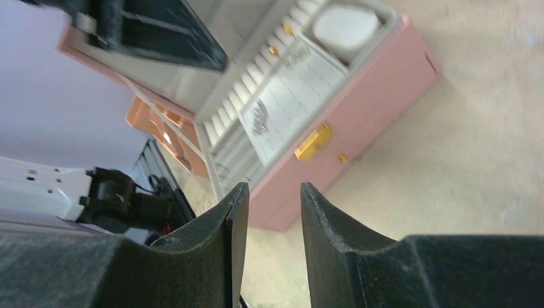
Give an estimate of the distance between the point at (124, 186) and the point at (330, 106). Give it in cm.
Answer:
37.8 cm
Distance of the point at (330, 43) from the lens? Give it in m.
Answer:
Somewhere near 0.235 m.
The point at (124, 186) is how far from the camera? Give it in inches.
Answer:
Somewhere near 17.7 in.
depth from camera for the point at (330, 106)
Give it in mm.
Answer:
Looks like 222 mm.
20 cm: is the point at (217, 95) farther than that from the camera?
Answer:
Yes
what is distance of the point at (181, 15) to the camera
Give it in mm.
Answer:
Maybe 203 mm.
